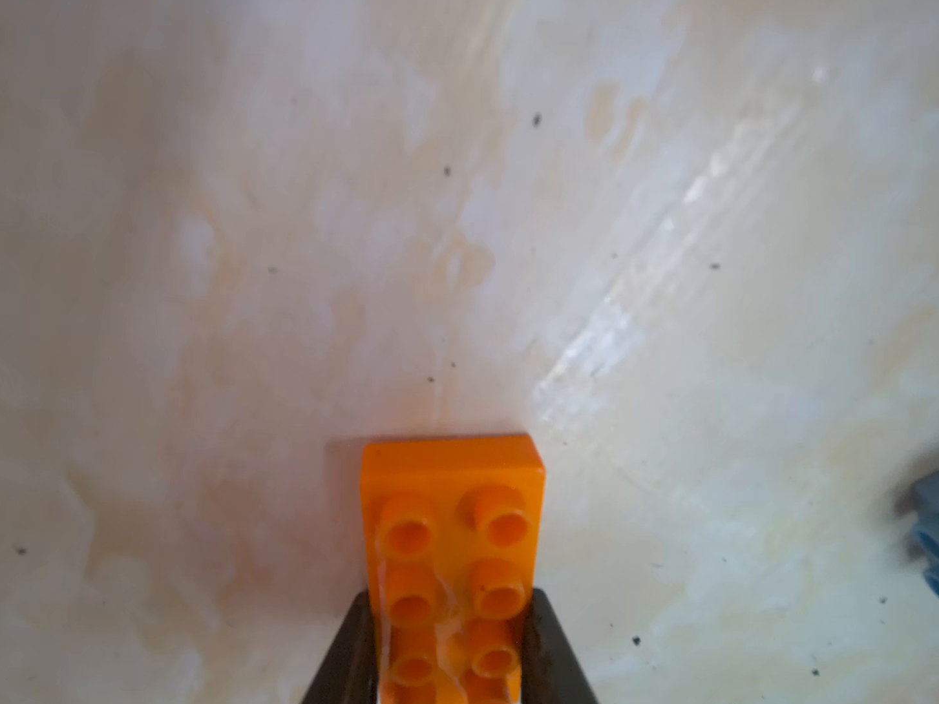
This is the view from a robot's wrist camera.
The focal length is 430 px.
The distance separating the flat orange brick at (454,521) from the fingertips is 0.034 m.
